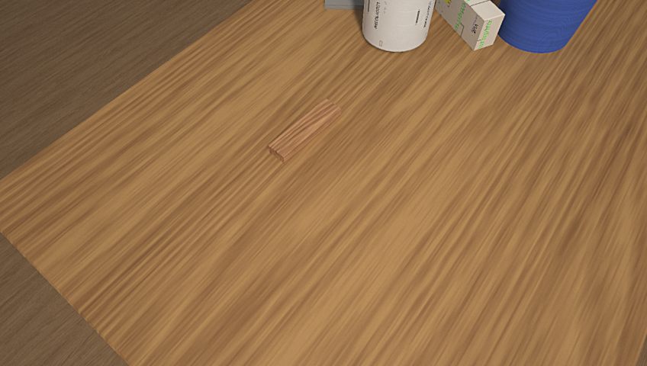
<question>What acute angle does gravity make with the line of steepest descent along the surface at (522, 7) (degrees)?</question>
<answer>4°</answer>
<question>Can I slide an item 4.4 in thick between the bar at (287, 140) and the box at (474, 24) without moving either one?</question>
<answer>yes</answer>
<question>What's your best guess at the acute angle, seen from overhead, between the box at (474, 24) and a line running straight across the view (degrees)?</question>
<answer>67°</answer>
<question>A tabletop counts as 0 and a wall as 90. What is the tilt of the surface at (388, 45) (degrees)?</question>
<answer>90°</answer>
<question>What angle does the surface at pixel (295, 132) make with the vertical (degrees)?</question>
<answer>90°</answer>
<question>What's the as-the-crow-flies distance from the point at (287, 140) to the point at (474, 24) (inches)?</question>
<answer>9.6 in</answer>
